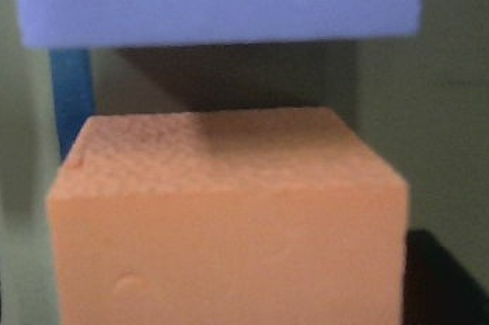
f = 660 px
For alignment with the orange block, what lateral step should the arm take? Reply in plain English. From here, 0.3 cm to the right.
If the end effector should aim straight at the blue tape near (72, 72), what in-plane move is needed? Reply in plain English. 3.0 cm to the left and 4.1 cm up, roughly.
In the direction the gripper is pointing, how far off is the blue tape near (72, 72)? Reply in plain English. 1.2 cm or so.
Range to the orange block? Reply in plain English. Maybe 10.8 cm.
